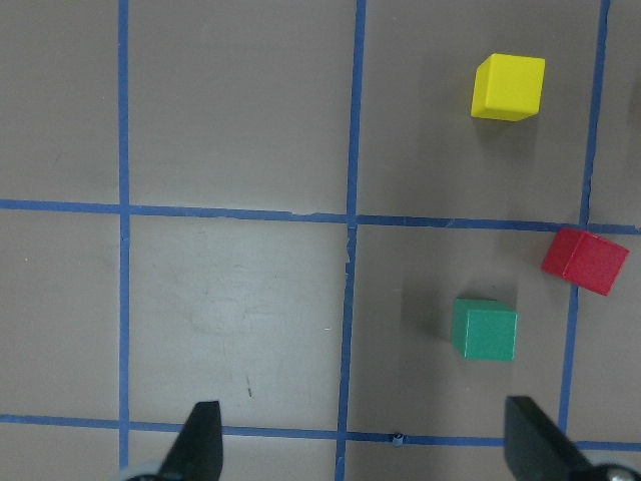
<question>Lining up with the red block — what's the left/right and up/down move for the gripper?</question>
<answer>0.232m to the right, 0.011m up</answer>
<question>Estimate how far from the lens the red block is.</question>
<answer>0.441m</answer>
